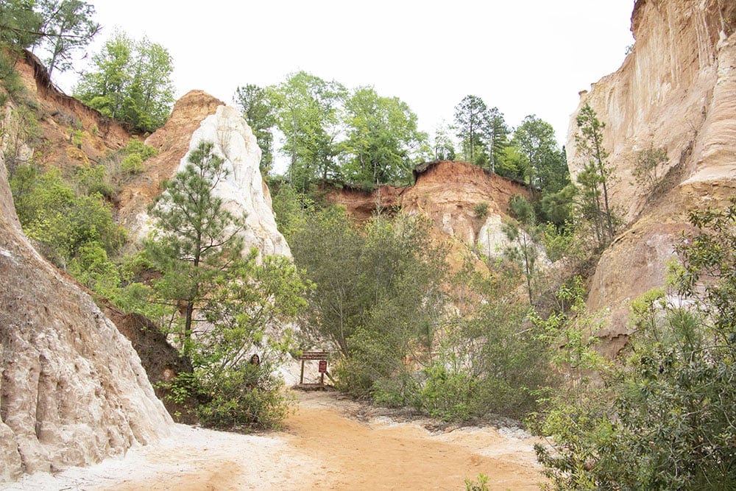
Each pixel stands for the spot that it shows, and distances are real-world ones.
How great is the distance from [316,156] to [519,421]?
32.1 meters

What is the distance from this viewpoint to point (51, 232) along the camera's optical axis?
17938 millimetres

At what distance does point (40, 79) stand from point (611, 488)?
33.9 m

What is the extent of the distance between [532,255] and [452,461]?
1442 centimetres

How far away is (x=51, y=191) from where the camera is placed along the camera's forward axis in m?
20.9

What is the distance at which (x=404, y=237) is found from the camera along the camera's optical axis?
61.7ft

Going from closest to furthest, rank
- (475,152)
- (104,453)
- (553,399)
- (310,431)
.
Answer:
(104,453) < (553,399) < (310,431) < (475,152)

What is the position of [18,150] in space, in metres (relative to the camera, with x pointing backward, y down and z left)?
(-22.09, -4.08, 15.05)

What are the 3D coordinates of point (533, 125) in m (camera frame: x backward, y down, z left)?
(-41.19, -9.62, -13.31)

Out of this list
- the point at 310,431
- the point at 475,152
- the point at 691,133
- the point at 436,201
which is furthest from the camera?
the point at 475,152

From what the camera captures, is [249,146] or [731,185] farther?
[249,146]

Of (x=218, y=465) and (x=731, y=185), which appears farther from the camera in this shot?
(x=731, y=185)

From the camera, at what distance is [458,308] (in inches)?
621

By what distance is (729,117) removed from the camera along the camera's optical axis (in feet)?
45.3

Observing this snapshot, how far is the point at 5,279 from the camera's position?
596 centimetres

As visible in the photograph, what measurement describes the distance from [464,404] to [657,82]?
15.6 metres

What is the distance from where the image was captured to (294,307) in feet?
37.5

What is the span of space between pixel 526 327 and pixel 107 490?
12726 millimetres

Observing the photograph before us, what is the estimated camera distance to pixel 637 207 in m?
17.3

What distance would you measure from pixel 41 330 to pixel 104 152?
1049 inches

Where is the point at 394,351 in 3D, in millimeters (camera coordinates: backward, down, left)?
(-14586, 3010, -742)

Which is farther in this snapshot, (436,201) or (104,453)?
(436,201)

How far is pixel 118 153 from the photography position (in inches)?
1126
